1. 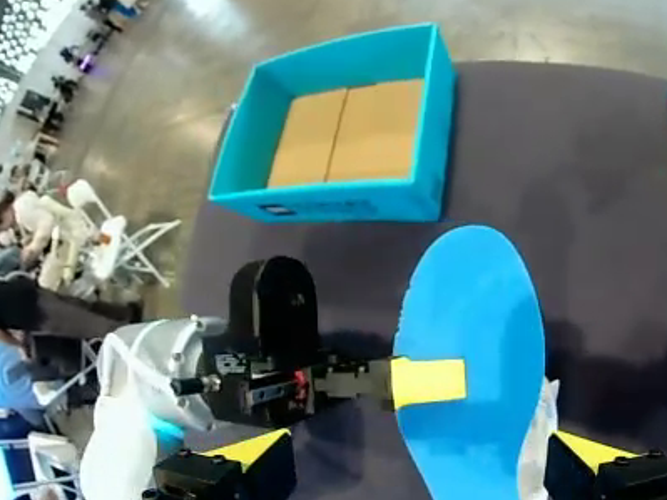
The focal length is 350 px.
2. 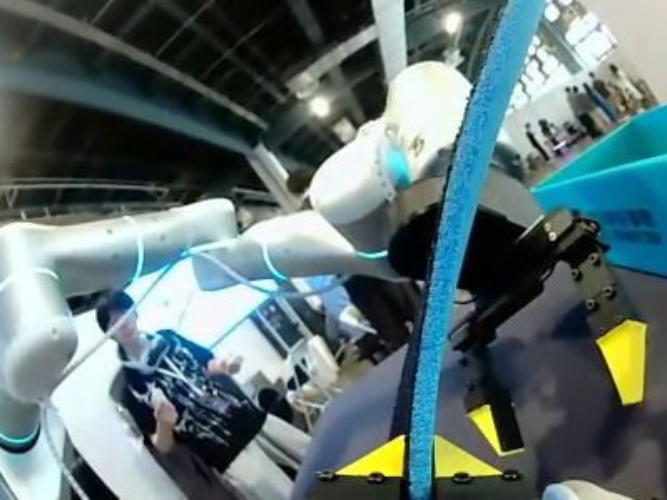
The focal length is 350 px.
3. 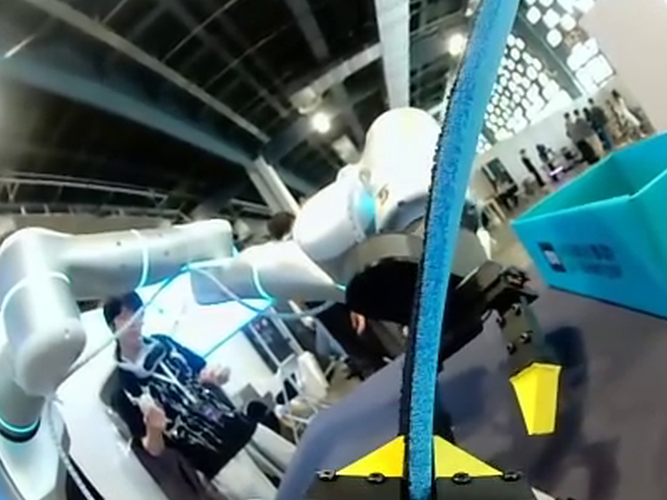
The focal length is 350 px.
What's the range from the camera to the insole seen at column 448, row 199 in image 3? 7.1 cm.
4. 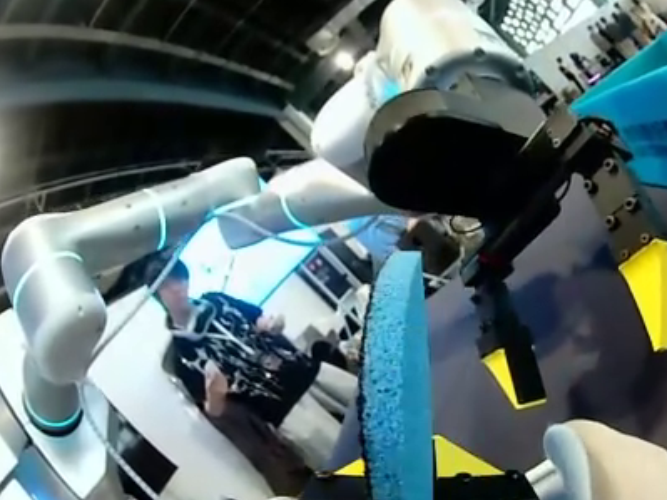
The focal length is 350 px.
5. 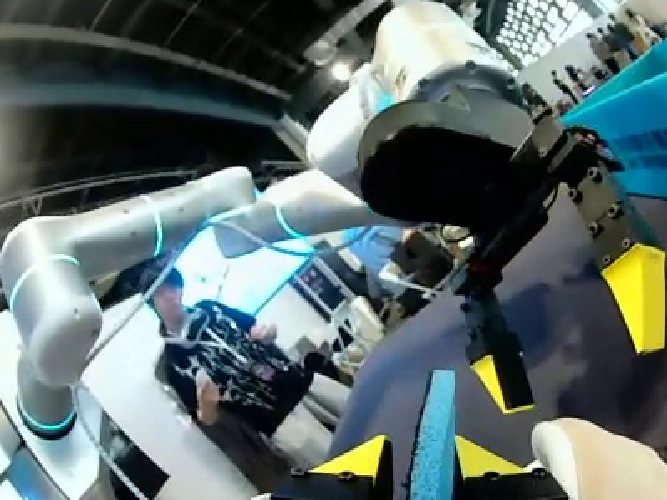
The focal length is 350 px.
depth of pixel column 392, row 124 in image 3 37.9 cm.
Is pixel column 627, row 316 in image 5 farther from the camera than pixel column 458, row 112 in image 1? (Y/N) N.
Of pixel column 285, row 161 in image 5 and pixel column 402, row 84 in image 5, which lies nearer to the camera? Pixel column 402, row 84 in image 5.
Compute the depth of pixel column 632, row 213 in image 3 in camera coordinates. 23.1 cm.
